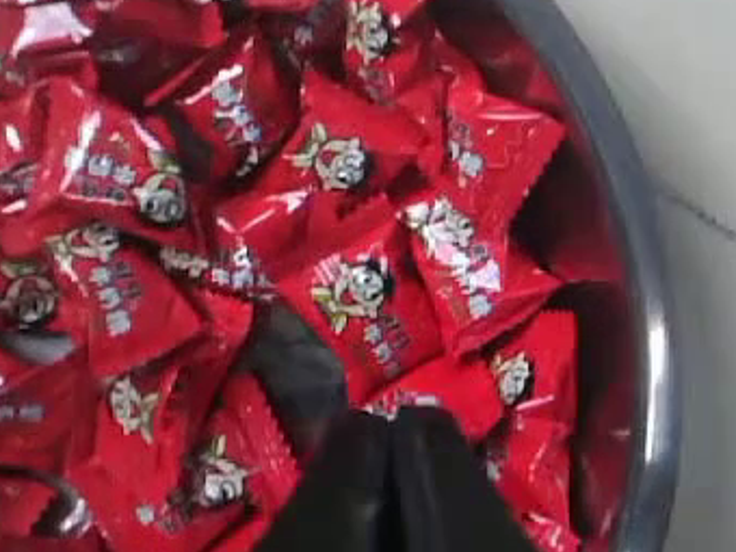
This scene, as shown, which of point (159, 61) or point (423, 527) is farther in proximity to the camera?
point (159, 61)

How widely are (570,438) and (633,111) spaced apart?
0.245 ft

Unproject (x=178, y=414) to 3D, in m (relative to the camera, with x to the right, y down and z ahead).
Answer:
(-0.037, 0.027, 0.214)

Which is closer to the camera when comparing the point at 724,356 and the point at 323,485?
the point at 323,485

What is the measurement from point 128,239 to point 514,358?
3.22 inches

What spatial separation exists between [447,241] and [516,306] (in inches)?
0.76

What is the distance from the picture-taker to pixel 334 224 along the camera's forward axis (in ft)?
0.72

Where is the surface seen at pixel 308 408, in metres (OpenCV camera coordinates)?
(-0.013, 0.028, 0.232)

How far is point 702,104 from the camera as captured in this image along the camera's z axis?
0.23 m

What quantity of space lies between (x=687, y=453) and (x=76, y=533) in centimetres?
13.0

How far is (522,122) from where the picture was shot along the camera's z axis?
20.5 cm

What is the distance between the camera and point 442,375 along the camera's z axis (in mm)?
221

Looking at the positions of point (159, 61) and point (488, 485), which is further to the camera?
point (159, 61)

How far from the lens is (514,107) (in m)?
0.21

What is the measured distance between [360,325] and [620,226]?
56 mm

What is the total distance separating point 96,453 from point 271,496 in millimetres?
37

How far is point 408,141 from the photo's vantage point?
0.708 ft

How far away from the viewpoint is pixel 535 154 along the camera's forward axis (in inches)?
8.08

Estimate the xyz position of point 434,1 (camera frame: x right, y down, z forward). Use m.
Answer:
(0.013, -0.056, 0.214)

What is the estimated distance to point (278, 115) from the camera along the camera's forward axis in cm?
22.0

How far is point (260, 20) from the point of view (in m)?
0.21
